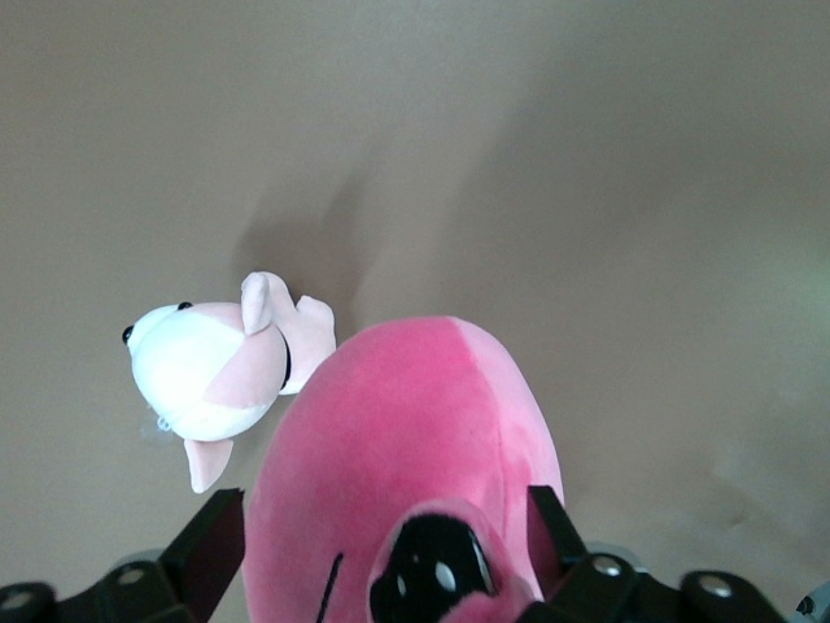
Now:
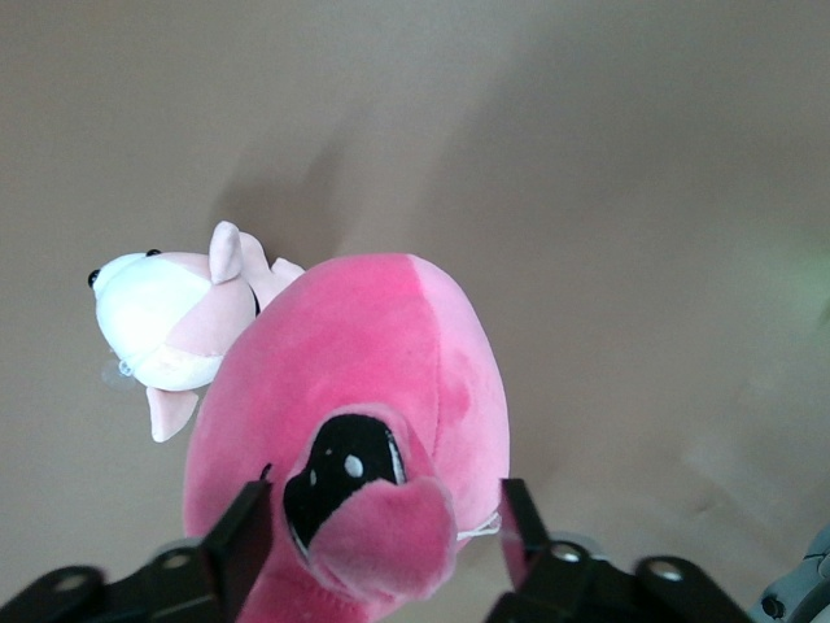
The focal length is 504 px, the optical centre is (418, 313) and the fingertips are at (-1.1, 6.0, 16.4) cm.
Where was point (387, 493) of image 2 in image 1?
[486, 611]
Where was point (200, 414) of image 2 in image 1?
[256, 489]
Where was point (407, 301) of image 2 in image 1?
[462, 376]
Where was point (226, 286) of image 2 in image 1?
[259, 336]
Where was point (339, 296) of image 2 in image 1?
[393, 373]
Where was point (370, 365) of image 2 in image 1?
[435, 449]
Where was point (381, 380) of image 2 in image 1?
[448, 465]
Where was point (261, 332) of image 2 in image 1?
[317, 411]
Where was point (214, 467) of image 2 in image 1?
[282, 554]
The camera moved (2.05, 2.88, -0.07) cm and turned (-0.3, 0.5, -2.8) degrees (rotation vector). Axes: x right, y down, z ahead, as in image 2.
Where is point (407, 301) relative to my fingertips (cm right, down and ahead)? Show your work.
Match in image 1: (462, 376)
Lens distortion: small
Without the rotation = (462, 376) rotated by (0.3, -0.5, 2.8) degrees = (454, 375)
Parallax in y = 375 - 301 = 74 px
Pixels from centre = 375 - 313 = 62 px
Depth = (focal length * move down - pixels from centre * move ahead) / parallax = (504 * 2.88 - 62 * (-0.07)) / 74 = (1451.52 - (-4.34)) / 74 = 1455.86 / 74 = 19.7 cm
Right of the camera = (x - centre x) * depth / focal length = (407 - 418) * 19.7 / 504 = -0.4 cm
Down from the camera = (y - centre y) * depth / focal length = (301 - 313) * 19.7 / 504 = -0.5 cm
From the fingertips = (right, down, depth) - fingertips = (-0.4, -0.5, 19.7) - (-1.1, 6.0, 16.4) = (0.7, -6.5, 3.3) cm
Would closing now pinch that exact spot? no
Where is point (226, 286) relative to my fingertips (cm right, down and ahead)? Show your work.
Match in image 1: (259, 336)
Lens distortion: small
Without the rotation = (259, 336) rotated by (0.3, -0.5, 2.8) degrees = (253, 325)
Parallax in y = 325 - 286 = 39 px
Pixels from centre = 325 - 313 = 12 px
Depth = (focal length * move down - pixels from centre * move ahead) / parallax = (504 * 2.88 - 12 * (-0.07)) / 39 = (1451.52 - (-0.84)) / 39 = 1452.36 / 39 = 37.2 cm
Right of the camera = (x - centre x) * depth / focal length = (226 - 418) * 37.2 / 504 = -14.2 cm
Down from the camera = (y - centre y) * depth / focal length = (286 - 313) * 37.2 / 504 = -2.0 cm
From the fingertips = (right, down, depth) - fingertips = (-14.2, -2.0, 37.2) - (-1.1, 6.0, 16.4) = (-13.1, -8.0, 20.8) cm
Would closing now pinch that exact spot? no
